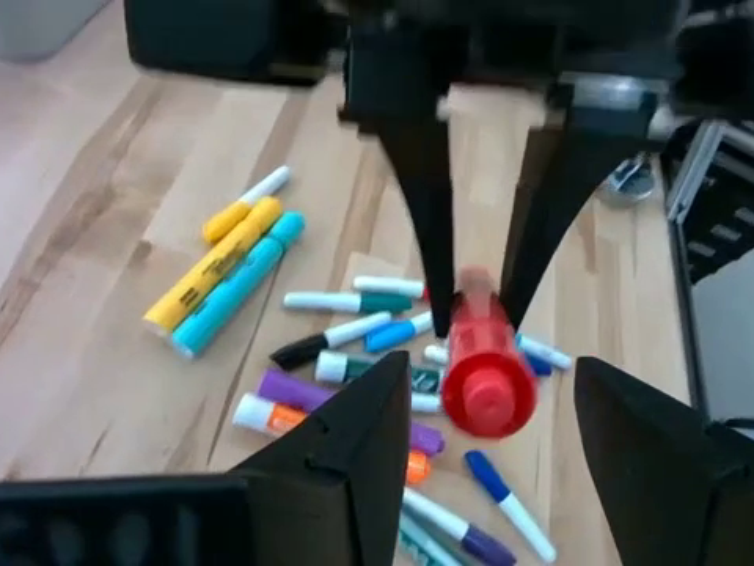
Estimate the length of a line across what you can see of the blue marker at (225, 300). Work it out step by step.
Physical size: about 12.1 cm
Edges: (179, 351), (303, 217)
Size in the image = sqrt((303 - 179)^2 + (351 - 217)^2) = 183 px
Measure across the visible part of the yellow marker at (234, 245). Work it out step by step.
Physical size: about 11.7 cm
Edges: (154, 326), (278, 202)
Size in the image = sqrt((278 - 154)^2 + (326 - 202)^2) = 175 px
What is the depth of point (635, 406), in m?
0.080
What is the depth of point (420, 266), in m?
0.400
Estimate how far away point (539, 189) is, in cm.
14.5
